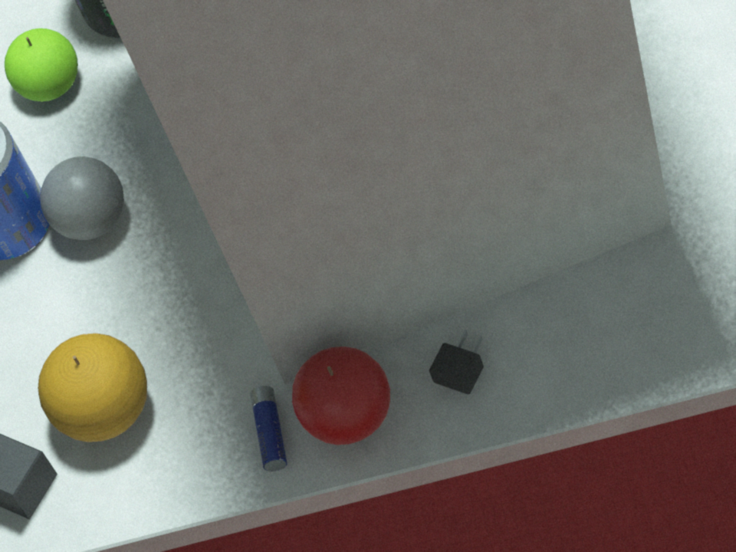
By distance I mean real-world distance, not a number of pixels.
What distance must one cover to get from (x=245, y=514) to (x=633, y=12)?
0.521 metres

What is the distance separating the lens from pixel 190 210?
2090mm

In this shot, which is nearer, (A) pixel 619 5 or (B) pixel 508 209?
(A) pixel 619 5

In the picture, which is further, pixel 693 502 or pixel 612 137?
pixel 693 502

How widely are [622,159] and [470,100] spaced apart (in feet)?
0.562

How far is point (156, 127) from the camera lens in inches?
84.17

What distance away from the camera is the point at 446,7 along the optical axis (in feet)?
5.540

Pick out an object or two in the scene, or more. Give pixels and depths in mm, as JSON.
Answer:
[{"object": "plug", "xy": [457, 366], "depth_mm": 1945}, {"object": "ball", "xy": [82, 198], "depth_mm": 2042}]

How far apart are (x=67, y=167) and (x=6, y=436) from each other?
227 mm

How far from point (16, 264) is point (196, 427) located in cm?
22.6

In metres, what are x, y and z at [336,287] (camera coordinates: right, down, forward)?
(-0.023, 0.008, 1.907)

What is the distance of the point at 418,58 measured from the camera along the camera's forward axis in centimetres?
172.2

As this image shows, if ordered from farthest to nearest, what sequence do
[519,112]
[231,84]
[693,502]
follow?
[693,502], [519,112], [231,84]

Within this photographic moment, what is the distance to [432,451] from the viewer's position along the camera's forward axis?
1.937 meters

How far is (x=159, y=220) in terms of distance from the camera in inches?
82.31

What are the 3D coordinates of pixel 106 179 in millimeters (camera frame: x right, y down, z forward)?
(-207, -77, 2054)

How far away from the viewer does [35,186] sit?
2.073 metres

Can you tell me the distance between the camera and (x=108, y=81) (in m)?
2.172
